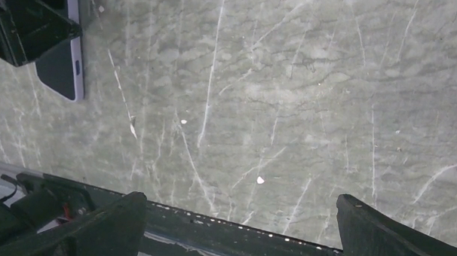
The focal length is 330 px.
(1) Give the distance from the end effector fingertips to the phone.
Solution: 14.2 in
